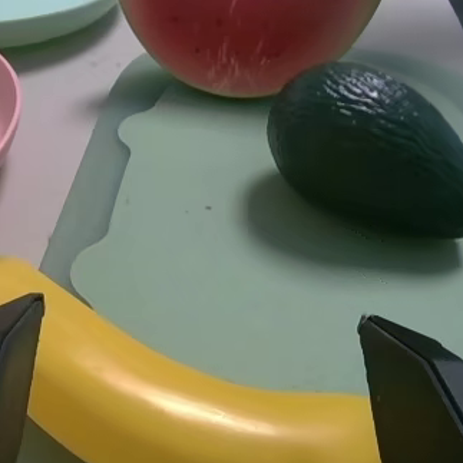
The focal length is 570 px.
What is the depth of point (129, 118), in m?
0.305
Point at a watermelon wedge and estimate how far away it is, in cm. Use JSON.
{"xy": [235, 30], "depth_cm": 28.9}
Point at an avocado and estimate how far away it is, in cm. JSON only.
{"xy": [360, 142], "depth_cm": 21.8}
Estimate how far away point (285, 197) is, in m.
0.259
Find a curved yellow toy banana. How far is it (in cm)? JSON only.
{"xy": [217, 449], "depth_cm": 14.2}
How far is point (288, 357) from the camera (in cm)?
20.0
